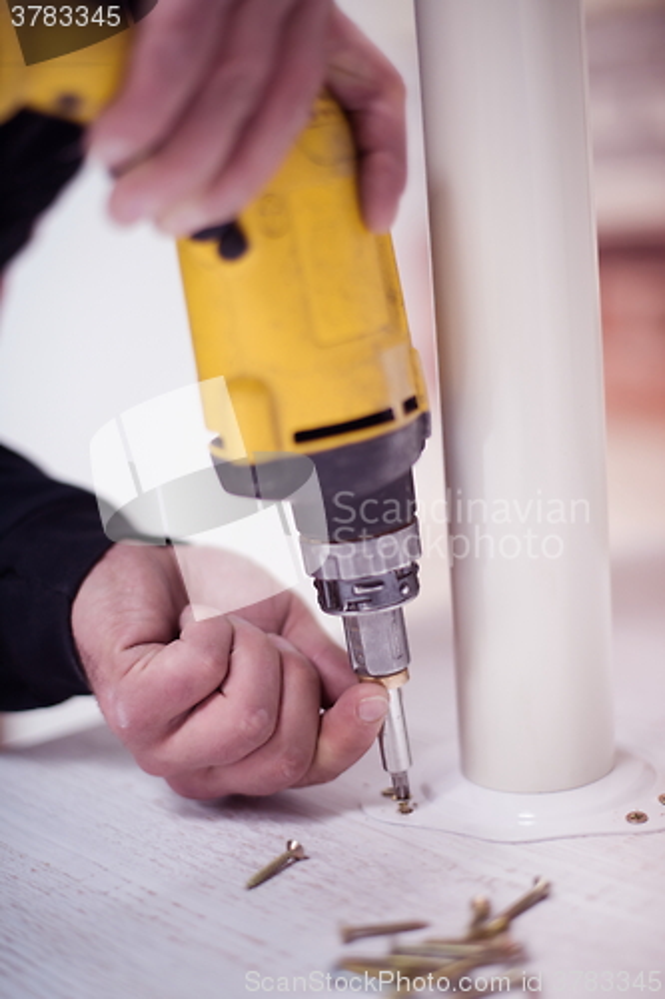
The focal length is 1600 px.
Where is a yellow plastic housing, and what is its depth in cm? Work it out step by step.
Location: (302, 312)
Endpoints: (294, 448), (322, 96)
Apparent span = √((322 − 294)² + (448 − 96)²) = 353 px
Real span ≈ 11.4 cm
Depth = focal length × real span ÷ apparent span = 1600 × 11.4 ÷ 353 = 51.7 cm
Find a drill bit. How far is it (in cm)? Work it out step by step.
Location: (396, 746)
Endpoints: (392, 688), (400, 800)
Apparent span = √((400 − 392)² + (800 − 688)²) = 112 px
Real span ≈ 4.1 cm
Depth = focal length × real span ÷ apparent span = 1600 × 4.1 ÷ 112 = 58.6 cm
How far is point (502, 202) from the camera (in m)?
0.544
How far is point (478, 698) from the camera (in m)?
0.587
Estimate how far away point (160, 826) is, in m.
0.595
